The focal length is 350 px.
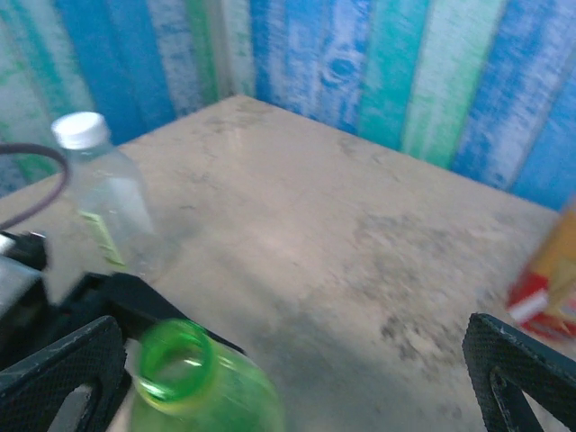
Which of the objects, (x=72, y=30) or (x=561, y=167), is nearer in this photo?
(x=561, y=167)

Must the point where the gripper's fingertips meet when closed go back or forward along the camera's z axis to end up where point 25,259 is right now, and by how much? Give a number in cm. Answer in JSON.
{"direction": "forward", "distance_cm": 4.7}

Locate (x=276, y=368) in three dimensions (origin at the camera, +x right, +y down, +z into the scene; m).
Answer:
(-0.011, 0.150, 0.341)

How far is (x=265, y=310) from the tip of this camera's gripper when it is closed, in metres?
0.30

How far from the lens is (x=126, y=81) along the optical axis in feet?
2.29

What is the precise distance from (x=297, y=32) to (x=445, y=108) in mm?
317

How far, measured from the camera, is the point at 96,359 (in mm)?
84

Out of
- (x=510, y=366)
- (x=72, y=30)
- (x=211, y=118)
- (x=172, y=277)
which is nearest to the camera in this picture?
(x=510, y=366)

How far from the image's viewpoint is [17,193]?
0.57m

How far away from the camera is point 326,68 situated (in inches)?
26.31

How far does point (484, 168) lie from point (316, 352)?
40.6cm

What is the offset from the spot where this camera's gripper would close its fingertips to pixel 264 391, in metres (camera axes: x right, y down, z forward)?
(-0.012, 0.048, 0.063)

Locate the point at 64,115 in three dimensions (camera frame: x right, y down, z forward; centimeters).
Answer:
(-40.9, -18.0, 63.9)

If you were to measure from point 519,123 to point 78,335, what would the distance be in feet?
1.89

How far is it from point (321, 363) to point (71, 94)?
24.75 inches

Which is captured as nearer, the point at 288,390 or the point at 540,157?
the point at 288,390

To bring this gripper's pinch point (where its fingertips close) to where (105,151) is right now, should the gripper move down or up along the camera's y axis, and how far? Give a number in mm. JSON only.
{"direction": "up", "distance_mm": 91}

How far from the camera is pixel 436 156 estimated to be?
60.1cm

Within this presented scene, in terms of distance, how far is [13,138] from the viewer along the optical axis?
595mm

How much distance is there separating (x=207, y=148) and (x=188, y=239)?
0.24 m

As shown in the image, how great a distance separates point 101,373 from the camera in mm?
86

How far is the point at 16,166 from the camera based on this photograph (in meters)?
0.62

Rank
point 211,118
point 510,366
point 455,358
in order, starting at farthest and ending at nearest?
point 211,118 → point 455,358 → point 510,366

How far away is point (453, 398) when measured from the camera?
314 millimetres

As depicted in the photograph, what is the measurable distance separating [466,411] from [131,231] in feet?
1.23

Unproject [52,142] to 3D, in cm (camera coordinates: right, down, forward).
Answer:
(-43.4, -13.1, 64.4)

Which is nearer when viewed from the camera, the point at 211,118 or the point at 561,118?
the point at 561,118
